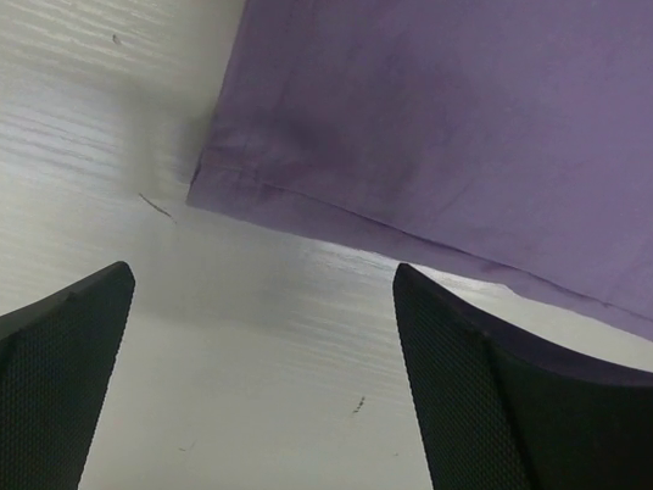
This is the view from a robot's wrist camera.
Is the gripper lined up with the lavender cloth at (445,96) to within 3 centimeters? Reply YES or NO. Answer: NO
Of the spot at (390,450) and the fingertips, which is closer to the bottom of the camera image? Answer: the spot at (390,450)
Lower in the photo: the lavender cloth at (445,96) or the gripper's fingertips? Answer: the gripper's fingertips
